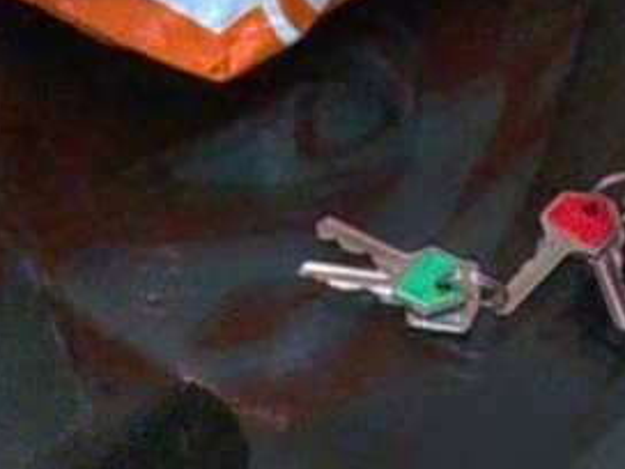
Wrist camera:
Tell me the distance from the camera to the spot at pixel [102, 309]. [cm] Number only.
26.6
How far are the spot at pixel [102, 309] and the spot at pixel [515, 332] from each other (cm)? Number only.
11.5
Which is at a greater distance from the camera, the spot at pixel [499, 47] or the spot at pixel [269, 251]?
spot at pixel [499, 47]
